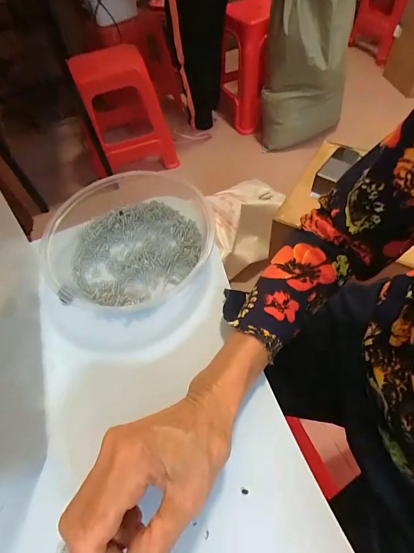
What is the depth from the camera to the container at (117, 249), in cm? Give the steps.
Edge pixels: (41, 243), (213, 243)
Real size parallel to the image plane ~ 20.9 cm
Size in pixels = 213 - 41 = 172 px
Focal length ~ 310 px
Depth = focal length * real size / size in pixels = 310 * 20.9 / 172 = 37.7 cm
